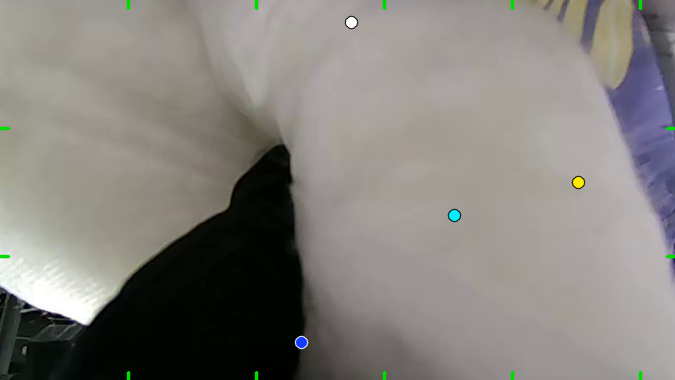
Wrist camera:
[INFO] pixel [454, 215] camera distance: 7 centimetres.
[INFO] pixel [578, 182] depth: 7 centimetres.
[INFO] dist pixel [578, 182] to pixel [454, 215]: 2 centimetres.
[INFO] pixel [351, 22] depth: 8 centimetres.
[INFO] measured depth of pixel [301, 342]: 8 centimetres.
